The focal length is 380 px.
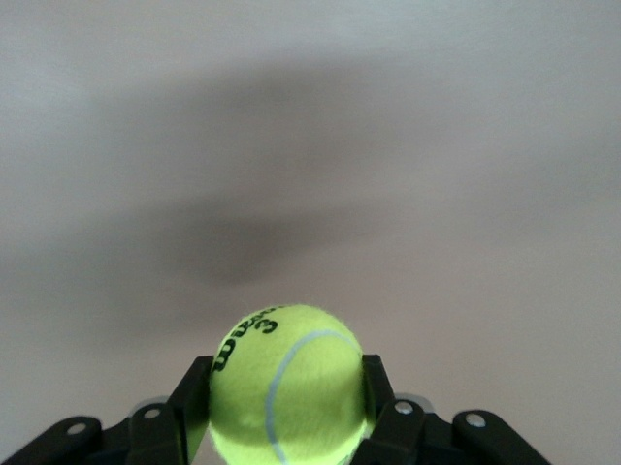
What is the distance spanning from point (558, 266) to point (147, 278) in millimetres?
393

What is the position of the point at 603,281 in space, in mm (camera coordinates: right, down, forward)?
(272, 44, 348)

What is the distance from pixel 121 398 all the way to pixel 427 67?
492 millimetres

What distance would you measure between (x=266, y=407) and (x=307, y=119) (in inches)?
8.88

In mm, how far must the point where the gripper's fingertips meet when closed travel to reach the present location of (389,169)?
199

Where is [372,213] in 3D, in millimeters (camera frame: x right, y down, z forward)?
(52, -18, 328)

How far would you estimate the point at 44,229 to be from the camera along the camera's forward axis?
1.155 feet

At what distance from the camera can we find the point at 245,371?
13.1 cm

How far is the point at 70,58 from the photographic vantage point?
282 millimetres

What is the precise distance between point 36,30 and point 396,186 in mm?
298

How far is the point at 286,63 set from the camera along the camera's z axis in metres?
0.28

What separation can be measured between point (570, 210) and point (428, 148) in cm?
13.8

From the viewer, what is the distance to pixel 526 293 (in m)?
0.36

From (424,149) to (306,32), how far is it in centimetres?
12.6

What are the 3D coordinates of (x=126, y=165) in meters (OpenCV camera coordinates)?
(-0.159, -0.059, 0.319)

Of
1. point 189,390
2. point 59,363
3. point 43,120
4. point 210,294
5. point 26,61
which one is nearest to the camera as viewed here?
point 189,390

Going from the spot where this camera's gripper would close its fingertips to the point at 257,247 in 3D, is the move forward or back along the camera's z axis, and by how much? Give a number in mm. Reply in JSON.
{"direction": "forward", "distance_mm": 186}

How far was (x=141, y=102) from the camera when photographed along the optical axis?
0.29 metres

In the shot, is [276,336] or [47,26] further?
[47,26]

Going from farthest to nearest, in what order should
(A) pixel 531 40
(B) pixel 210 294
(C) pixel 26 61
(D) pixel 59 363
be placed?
(D) pixel 59 363 > (B) pixel 210 294 > (C) pixel 26 61 > (A) pixel 531 40

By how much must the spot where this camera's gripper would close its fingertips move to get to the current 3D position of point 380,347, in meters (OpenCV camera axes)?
(0.083, 0.061, 0.235)

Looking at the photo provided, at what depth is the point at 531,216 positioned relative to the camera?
12.68 inches

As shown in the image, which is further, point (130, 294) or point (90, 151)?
point (130, 294)

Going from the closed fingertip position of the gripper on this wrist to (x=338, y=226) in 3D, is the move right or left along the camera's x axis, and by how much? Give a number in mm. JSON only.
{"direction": "right", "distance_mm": 33}

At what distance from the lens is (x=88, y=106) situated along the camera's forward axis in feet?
0.98

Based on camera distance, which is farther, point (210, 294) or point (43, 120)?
point (210, 294)

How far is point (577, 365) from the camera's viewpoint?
398 mm
